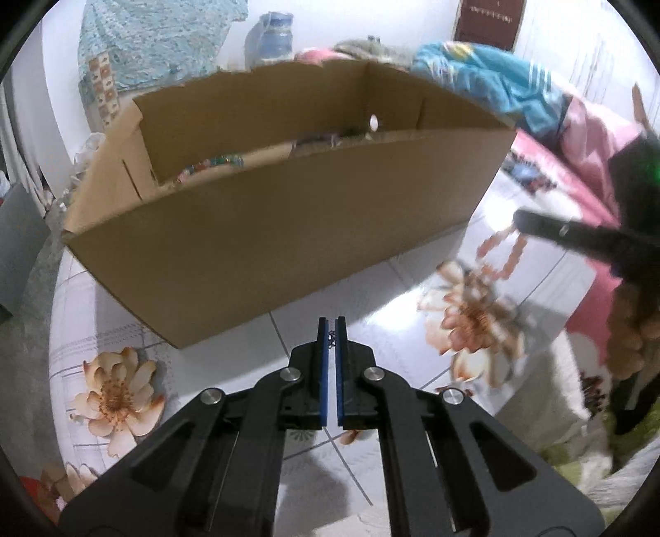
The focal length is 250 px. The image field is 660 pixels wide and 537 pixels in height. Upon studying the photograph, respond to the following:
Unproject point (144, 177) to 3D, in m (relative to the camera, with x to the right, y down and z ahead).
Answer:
(-0.174, -0.080, 0.177)

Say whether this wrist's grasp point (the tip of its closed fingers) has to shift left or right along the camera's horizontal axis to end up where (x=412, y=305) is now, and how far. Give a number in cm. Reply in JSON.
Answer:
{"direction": "right", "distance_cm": 6.0}

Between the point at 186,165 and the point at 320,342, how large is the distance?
26.7 centimetres

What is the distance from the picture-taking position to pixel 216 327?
0.476 ft

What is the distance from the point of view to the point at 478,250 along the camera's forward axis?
0.719 ft

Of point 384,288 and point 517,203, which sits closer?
point 384,288

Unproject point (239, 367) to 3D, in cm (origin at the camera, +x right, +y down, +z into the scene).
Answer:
(-5.8, 6.6, 14.3)

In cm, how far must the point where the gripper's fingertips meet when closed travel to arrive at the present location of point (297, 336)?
3.8

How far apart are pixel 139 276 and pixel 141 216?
0.104ft

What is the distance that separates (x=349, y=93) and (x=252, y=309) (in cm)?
29.9

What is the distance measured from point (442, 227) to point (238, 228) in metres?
0.18

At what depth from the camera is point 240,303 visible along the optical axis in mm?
138

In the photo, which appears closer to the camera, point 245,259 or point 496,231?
point 245,259

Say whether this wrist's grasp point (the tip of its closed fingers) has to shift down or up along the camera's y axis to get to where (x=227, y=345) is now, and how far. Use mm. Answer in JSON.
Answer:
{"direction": "down", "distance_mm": 19}

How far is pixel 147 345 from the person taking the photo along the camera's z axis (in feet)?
0.46

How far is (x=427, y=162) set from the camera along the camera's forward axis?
0.402 ft

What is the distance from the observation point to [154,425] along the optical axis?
0.350 feet

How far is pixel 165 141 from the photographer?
210mm

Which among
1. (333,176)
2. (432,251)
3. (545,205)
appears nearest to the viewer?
(333,176)

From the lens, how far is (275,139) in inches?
11.40

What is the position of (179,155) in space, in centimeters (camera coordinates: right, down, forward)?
(-17.5, -12.3, 23.2)

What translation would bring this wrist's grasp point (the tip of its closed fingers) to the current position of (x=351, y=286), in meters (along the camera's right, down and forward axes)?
(0.014, -0.017, 0.054)

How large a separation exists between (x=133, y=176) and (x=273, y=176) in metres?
0.15

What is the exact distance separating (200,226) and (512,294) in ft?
0.81

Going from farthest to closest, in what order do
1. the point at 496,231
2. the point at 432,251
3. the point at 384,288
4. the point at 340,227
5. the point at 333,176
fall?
the point at 496,231, the point at 432,251, the point at 384,288, the point at 340,227, the point at 333,176

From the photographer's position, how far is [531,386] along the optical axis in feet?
0.46

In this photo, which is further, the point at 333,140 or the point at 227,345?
the point at 333,140
